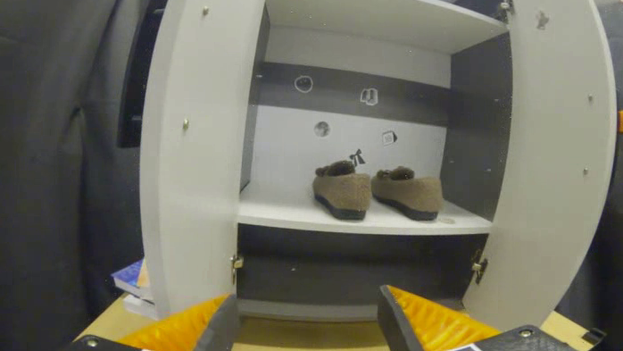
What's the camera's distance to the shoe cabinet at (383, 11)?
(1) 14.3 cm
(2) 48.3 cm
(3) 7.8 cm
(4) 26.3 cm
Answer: 2
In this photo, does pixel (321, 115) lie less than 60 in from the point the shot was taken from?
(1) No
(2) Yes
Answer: 2
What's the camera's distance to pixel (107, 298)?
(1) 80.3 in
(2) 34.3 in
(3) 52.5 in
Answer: 2
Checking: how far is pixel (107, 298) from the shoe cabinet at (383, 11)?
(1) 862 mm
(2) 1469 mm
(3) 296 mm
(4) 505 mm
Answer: 2
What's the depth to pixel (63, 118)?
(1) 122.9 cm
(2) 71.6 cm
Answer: 2
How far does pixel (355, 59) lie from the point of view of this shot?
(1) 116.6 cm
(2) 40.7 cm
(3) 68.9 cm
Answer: 3
